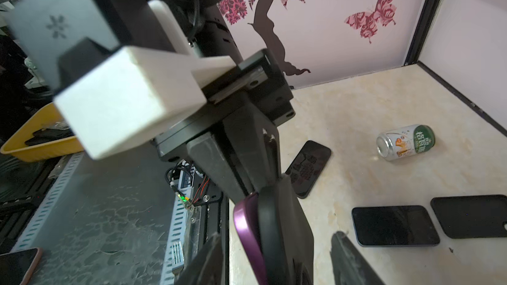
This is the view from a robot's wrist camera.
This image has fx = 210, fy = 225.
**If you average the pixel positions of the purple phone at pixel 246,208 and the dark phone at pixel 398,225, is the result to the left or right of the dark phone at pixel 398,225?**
left

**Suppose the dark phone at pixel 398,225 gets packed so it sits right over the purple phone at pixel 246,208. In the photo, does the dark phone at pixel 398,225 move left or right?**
left

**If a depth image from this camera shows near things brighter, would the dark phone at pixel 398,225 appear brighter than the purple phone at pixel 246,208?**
no

